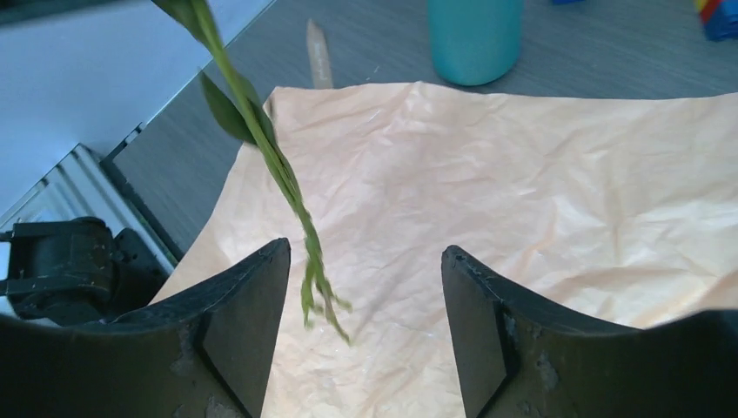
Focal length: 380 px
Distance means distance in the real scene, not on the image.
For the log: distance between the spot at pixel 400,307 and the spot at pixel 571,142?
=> It comes to 9.4 inches.
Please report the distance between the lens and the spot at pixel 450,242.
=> 14.6 inches.
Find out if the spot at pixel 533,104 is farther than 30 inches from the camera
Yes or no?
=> No.
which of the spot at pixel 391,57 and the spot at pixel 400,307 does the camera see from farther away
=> Probably the spot at pixel 391,57.
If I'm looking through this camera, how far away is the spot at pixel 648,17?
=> Estimated at 16.2 inches.
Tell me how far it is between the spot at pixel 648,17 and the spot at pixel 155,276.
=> My estimate is 24.8 inches.
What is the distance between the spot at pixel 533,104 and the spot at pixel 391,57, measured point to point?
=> roughly 7.4 inches
